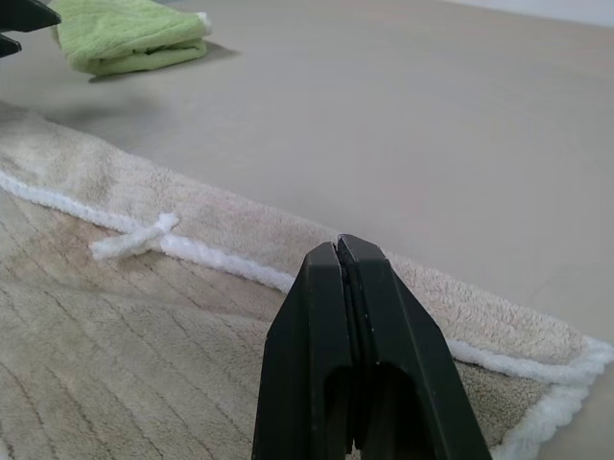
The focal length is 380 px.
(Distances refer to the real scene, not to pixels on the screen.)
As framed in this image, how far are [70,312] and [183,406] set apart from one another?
0.067m

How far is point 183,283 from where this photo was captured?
0.515 feet

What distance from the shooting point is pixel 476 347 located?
0.125 metres

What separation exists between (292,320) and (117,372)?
0.247ft

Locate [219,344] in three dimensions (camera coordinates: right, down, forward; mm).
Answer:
(-26, 36, 118)

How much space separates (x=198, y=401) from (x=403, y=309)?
0.066m

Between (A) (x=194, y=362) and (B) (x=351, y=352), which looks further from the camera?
(A) (x=194, y=362)

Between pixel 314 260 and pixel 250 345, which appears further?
pixel 250 345

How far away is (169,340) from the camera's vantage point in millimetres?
120

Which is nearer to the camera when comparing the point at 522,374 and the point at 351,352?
the point at 351,352

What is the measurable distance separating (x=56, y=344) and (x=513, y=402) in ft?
0.480

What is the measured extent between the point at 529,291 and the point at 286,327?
12.5 centimetres

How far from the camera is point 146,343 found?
12.0 centimetres

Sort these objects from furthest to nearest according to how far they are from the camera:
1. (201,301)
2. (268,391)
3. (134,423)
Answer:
(201,301) > (134,423) > (268,391)

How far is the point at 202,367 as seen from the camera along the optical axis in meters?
0.109

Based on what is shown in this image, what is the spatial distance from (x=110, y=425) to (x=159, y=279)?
6.7 centimetres

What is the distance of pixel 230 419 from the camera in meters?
0.096

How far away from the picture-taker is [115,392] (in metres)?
0.107

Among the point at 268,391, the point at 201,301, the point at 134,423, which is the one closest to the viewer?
the point at 268,391

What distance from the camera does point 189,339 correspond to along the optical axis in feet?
0.395

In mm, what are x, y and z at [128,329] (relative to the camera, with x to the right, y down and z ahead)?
(-58, 33, 126)

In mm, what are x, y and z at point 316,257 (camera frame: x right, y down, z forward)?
(3, 6, 80)

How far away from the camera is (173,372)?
0.109 m
